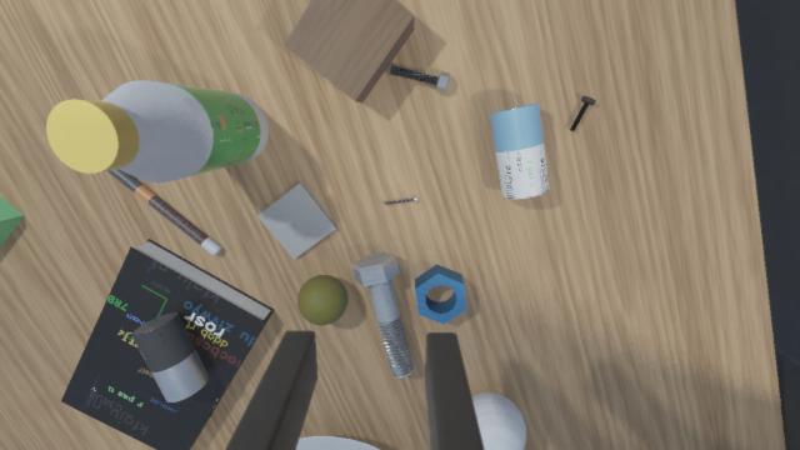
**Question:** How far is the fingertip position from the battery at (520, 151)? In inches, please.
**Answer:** 6.9

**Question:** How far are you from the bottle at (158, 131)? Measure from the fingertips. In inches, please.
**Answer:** 5.7

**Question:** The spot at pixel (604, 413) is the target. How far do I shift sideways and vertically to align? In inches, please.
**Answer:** right: 7.7, down: 6.9

